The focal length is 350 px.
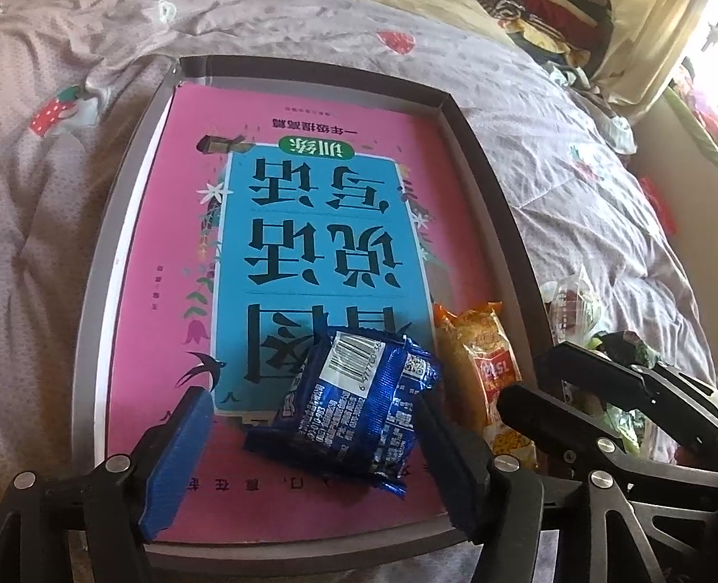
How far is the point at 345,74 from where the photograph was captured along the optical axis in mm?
240

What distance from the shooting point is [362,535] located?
12.6 centimetres

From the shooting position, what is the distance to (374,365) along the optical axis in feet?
0.470

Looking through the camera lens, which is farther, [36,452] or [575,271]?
[575,271]

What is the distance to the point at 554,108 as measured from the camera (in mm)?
438

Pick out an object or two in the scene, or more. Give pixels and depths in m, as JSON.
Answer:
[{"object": "orange packet", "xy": [488, 367], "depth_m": 0.158}, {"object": "shallow grey box", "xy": [472, 160], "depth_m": 0.240}, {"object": "blue snack packet", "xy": [351, 412], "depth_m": 0.133}]

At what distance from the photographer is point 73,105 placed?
0.179 m

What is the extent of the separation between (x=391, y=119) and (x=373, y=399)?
8.62 inches

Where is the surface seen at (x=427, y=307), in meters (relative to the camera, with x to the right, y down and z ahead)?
(0.038, 0.008, 0.192)

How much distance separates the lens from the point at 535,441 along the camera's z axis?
0.115 m

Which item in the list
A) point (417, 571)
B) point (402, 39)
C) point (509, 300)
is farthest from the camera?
point (402, 39)

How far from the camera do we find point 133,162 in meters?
0.152

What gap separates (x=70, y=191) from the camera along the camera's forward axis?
14.5 centimetres

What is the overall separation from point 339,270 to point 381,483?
0.108 metres

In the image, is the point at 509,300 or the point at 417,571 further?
the point at 509,300

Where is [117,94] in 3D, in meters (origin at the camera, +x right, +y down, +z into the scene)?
(-0.186, -0.162, 0.198)

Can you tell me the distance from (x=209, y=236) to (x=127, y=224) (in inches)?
1.79

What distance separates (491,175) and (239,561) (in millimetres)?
260
